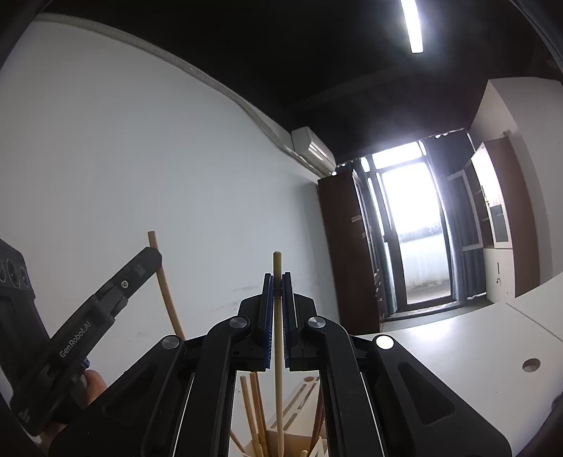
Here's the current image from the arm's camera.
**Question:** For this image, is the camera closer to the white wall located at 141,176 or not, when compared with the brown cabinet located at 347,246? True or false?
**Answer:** true

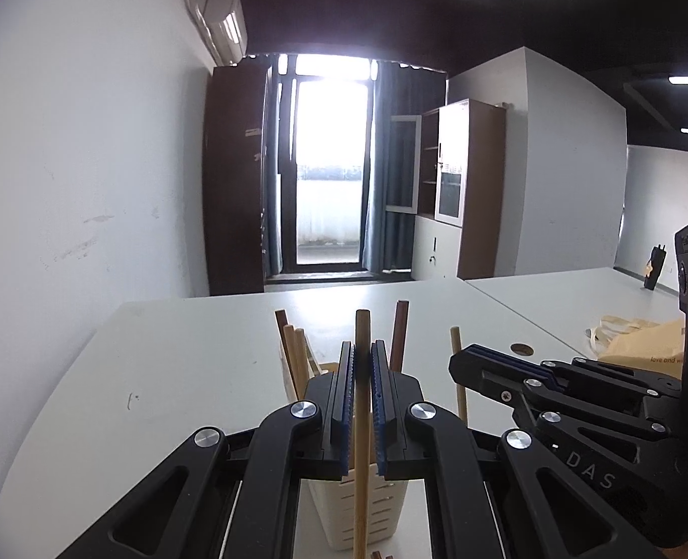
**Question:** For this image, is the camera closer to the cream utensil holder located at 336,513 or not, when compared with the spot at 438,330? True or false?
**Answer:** true

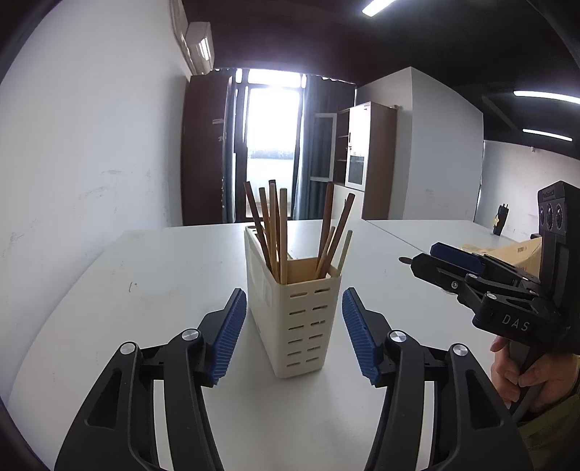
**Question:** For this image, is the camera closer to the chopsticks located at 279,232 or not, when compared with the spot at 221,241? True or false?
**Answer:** true

